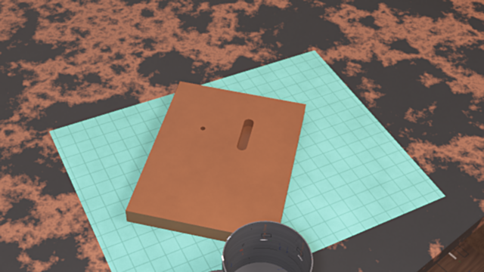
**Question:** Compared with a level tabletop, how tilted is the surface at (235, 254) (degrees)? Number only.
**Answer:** 88

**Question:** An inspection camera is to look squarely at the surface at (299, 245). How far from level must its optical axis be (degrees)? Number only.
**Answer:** 2

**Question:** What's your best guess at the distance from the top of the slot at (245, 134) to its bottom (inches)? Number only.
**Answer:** 0.5

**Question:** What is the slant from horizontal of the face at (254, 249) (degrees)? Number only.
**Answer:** 88

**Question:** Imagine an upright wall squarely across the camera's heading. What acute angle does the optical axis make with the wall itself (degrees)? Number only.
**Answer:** 44

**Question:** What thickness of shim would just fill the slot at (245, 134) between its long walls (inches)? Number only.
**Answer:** 0.5

